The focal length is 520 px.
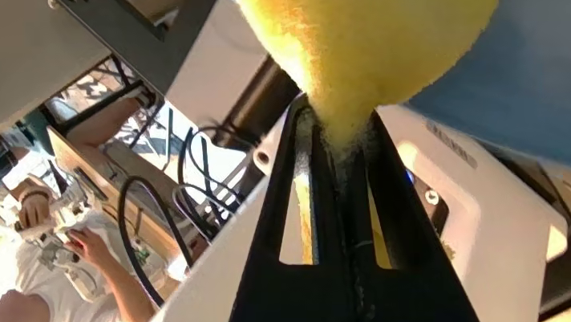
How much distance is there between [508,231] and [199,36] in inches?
9.81

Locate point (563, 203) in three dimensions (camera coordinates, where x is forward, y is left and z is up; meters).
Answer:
(0.345, -0.185, -0.028)

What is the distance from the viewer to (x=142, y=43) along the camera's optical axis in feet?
1.347

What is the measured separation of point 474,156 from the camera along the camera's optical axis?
1.046ft

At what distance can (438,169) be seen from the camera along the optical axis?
0.304 m

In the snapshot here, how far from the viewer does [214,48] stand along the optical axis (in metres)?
0.381

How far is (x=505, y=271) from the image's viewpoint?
287 mm

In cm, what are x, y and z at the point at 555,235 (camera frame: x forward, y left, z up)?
(32.6, -16.9, -4.7)

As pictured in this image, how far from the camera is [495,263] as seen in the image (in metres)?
0.286

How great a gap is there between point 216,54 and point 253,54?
31 millimetres

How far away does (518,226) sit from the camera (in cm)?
30.7

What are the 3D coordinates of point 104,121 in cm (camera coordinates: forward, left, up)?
(194.4, 68.5, 15.0)

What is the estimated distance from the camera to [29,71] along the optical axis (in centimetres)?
156.4

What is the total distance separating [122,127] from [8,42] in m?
0.570

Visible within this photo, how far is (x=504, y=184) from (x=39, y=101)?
150.2cm

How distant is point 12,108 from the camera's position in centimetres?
149.5
